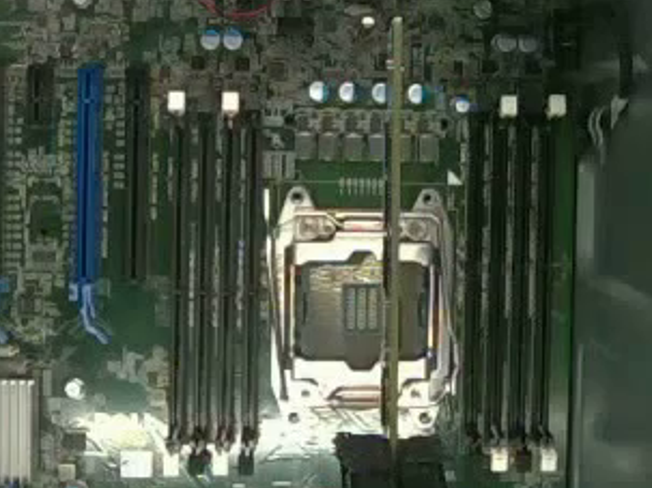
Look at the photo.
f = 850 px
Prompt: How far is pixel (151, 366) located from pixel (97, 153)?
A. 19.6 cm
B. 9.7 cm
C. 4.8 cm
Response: B

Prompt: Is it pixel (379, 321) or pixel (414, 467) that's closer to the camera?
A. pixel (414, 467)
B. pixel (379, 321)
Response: A

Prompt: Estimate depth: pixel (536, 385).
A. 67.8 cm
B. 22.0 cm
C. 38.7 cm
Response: C

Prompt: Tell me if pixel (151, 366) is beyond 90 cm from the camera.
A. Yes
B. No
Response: B

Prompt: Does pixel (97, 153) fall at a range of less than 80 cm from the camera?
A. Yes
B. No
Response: A

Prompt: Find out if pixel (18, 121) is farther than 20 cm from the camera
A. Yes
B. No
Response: A

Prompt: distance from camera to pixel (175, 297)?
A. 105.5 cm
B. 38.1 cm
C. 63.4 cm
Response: B

